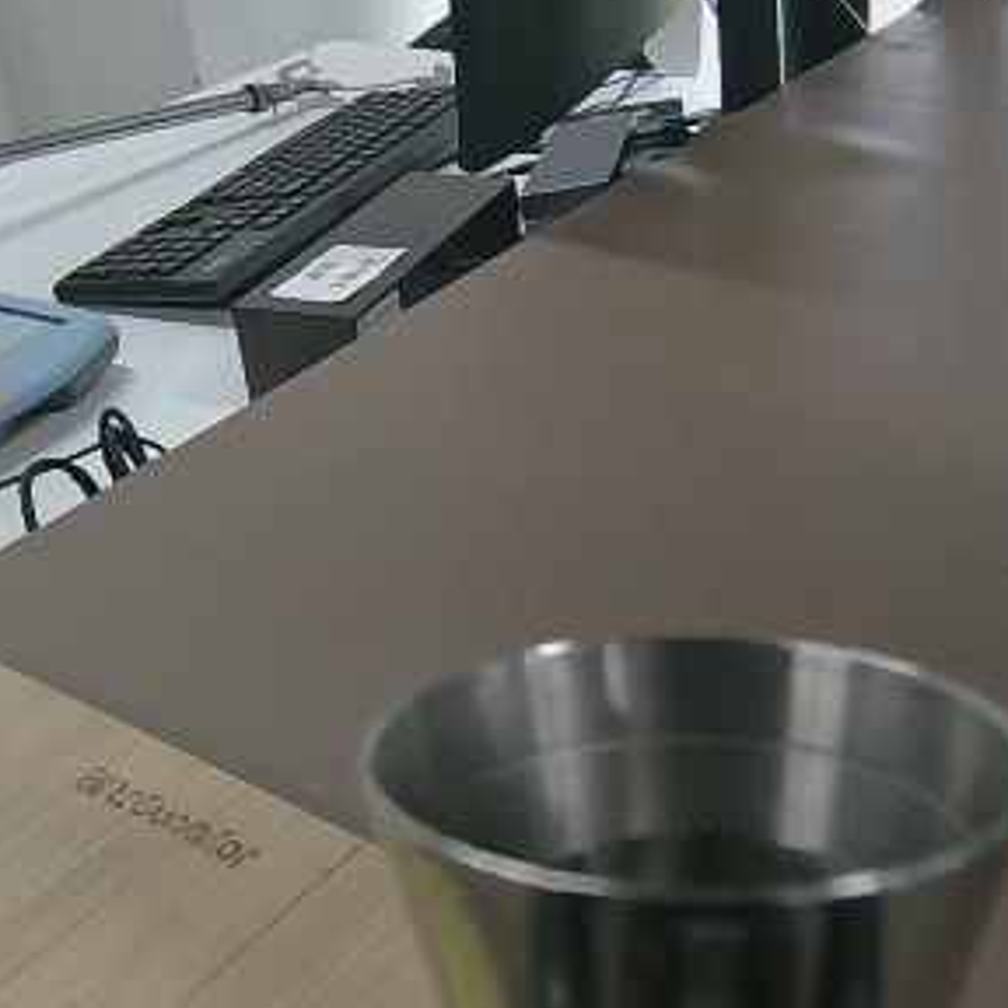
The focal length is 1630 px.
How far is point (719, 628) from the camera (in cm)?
54.8
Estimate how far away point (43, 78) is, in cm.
244.1
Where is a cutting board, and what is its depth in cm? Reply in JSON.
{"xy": [12, 999], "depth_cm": 40.5}
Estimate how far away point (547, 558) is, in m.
0.593
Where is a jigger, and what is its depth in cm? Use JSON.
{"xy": [743, 918], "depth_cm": 9.4}
